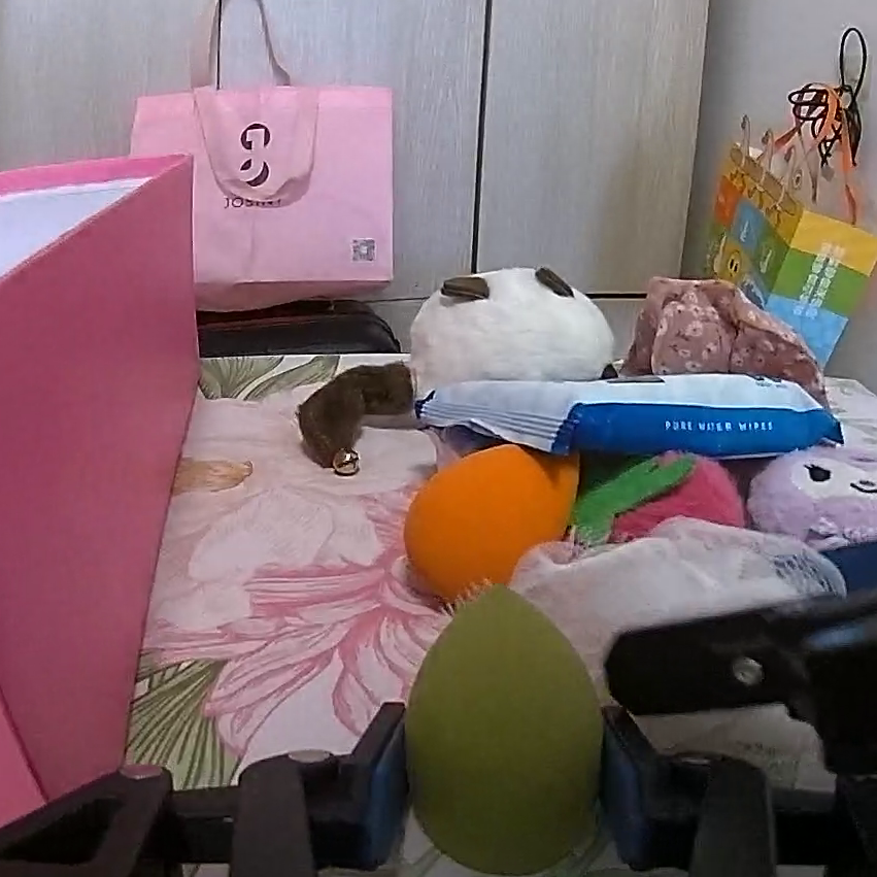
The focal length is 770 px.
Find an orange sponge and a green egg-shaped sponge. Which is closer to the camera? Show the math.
Orange sponge: at (481, 518), depth ≈ 19.4 cm
Green egg-shaped sponge: at (503, 733), depth ≈ 12.2 cm
Compare the depths: 12.2 < 19.4
Closer: green egg-shaped sponge
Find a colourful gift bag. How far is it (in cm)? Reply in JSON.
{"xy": [795, 260], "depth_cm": 70.9}
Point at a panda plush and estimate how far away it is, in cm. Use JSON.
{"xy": [514, 326], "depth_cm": 27.8}
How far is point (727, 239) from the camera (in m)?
0.866
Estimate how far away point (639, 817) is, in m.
0.102
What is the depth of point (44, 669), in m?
0.111
